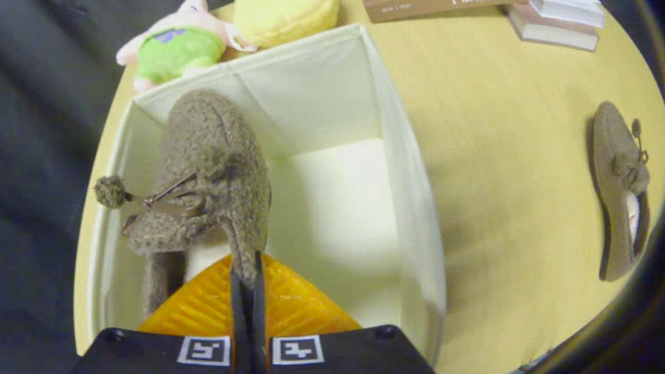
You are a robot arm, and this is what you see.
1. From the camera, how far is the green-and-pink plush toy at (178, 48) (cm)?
approximately 33.9 cm
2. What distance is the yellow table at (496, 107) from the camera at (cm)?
approximately 28.9 cm
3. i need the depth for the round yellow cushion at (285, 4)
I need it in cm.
approximately 29.9 cm
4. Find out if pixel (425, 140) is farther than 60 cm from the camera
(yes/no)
no
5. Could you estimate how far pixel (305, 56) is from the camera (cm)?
approximately 18.1 cm
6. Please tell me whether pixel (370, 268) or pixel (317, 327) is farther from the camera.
pixel (370, 268)
